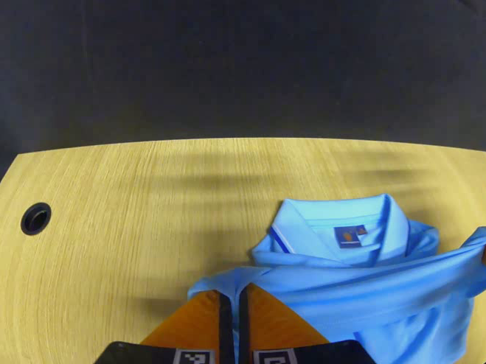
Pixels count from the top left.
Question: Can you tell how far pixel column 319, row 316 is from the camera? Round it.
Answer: 6 inches

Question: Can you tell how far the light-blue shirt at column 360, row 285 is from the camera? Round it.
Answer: 7 inches

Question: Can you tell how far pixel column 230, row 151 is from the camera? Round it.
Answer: 12 inches

